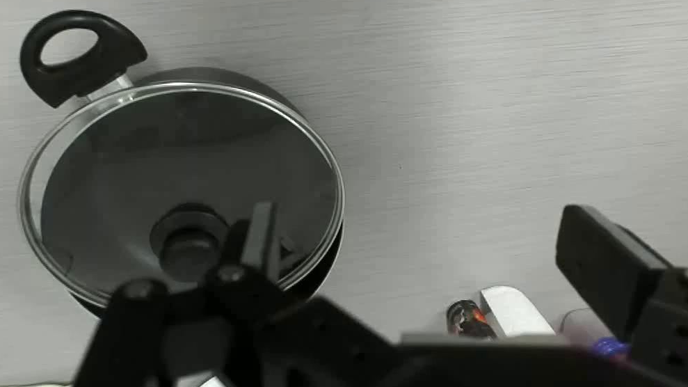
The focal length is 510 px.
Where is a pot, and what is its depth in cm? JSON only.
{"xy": [139, 207], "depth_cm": 50.4}
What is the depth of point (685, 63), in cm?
54.4
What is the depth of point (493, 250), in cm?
61.1
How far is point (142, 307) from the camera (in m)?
0.10
